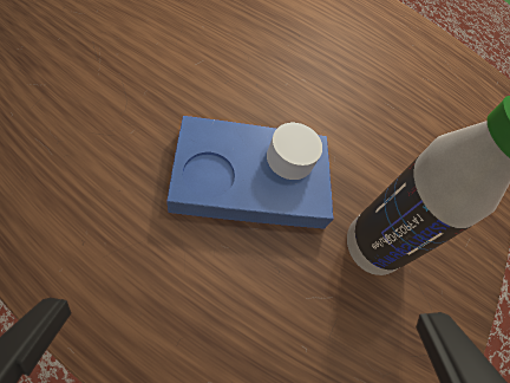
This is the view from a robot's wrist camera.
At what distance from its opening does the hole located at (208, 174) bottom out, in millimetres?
Approximately 3 mm.
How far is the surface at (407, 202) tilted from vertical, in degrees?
Approximately 0 degrees.
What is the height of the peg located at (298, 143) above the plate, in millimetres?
Approximately 20 mm.
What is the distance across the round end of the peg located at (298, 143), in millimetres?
Approximately 36 mm.
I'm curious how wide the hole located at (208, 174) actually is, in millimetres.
Approximately 36 mm.
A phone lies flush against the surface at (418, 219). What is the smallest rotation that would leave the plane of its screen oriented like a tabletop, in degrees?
Approximately 90 degrees.
